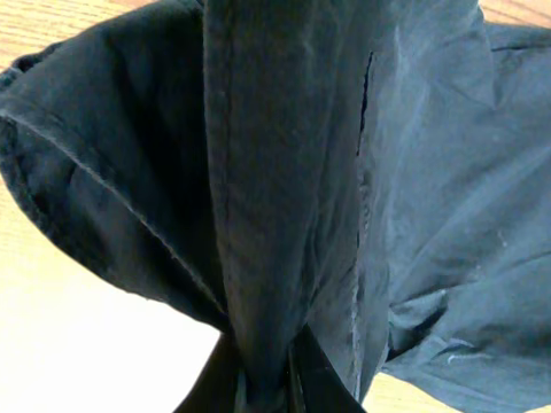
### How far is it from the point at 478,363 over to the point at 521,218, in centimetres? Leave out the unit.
11.9

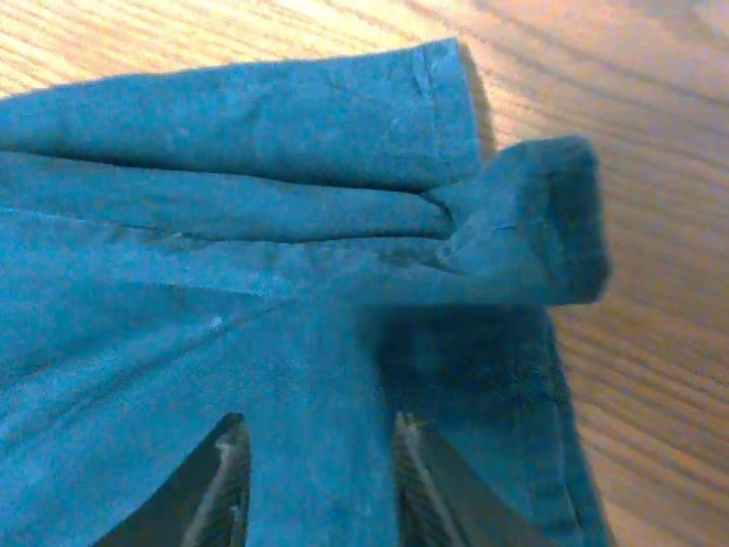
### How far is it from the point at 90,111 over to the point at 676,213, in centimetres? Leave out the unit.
22.2

